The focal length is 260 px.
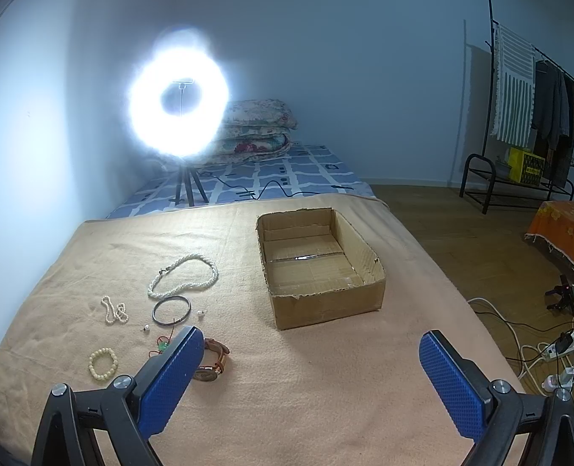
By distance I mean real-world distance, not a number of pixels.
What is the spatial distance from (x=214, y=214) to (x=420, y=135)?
1753 millimetres

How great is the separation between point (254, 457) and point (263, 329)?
0.185 meters

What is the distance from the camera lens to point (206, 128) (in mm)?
716

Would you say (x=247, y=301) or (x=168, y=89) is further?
(x=168, y=89)

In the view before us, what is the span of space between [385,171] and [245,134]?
45.62 inches

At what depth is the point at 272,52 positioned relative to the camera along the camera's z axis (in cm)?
142.2

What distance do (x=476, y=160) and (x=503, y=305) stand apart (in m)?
1.407

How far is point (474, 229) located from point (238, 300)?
148.0 centimetres

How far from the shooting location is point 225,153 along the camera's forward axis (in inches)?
50.24

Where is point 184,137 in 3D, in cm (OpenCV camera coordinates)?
(-31.2, -29.0, 71.0)

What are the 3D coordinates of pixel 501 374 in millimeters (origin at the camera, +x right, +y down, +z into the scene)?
(297, 194, 230)

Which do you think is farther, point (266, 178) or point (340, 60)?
point (340, 60)

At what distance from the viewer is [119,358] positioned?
0.297 metres

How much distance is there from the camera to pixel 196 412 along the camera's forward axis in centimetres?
23.8

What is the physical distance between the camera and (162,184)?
1094 mm

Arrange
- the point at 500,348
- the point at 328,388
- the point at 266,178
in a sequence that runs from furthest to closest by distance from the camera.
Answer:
the point at 266,178, the point at 500,348, the point at 328,388

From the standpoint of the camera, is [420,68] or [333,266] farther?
[420,68]

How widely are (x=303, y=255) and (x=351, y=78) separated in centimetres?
156.9

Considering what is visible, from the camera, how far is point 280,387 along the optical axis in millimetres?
269

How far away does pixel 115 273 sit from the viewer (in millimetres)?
483

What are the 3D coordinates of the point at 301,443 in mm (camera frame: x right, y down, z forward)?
(10, 217, 205)

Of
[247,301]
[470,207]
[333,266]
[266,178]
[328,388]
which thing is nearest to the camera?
[328,388]

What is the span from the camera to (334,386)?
267 millimetres
